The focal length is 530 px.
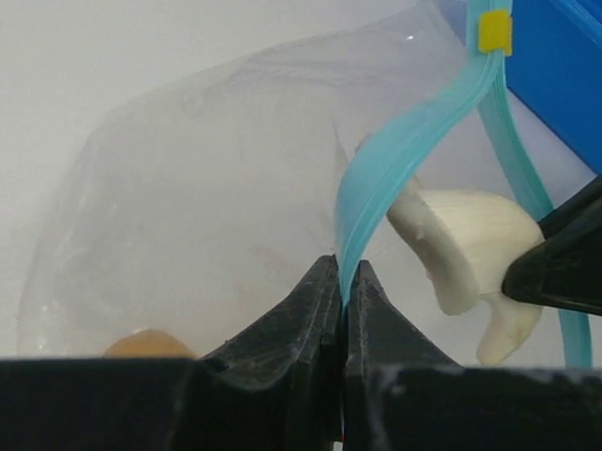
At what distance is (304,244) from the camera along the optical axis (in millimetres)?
395

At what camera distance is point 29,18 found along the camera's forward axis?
16.09 inches

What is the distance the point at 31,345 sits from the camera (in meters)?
0.323

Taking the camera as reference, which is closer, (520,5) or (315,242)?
(315,242)

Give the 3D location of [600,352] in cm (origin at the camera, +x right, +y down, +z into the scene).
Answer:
(25.8, 11.1, 42.6)

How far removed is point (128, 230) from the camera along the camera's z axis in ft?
1.196

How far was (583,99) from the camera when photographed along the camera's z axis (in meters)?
0.466

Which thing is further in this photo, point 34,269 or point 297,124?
point 297,124

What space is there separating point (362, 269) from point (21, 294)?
27.1 centimetres

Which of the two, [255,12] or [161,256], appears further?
[255,12]

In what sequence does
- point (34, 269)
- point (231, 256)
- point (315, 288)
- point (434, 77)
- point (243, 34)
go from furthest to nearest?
1. point (434, 77)
2. point (243, 34)
3. point (231, 256)
4. point (34, 269)
5. point (315, 288)

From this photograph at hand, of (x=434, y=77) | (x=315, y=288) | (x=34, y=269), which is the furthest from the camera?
(x=434, y=77)

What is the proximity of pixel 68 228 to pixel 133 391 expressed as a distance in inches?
13.71

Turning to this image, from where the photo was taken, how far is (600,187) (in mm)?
183

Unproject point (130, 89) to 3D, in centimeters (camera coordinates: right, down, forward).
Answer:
(-12.6, -10.2, 40.7)

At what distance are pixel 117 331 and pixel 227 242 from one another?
90mm

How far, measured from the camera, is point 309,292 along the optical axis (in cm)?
11.5

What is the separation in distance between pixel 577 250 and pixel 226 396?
0.160 meters

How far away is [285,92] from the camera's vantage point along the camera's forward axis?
1.467ft

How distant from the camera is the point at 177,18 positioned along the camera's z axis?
0.447 meters

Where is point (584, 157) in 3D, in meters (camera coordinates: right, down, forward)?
(0.297, -0.071, 0.513)

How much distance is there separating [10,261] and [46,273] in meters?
0.021
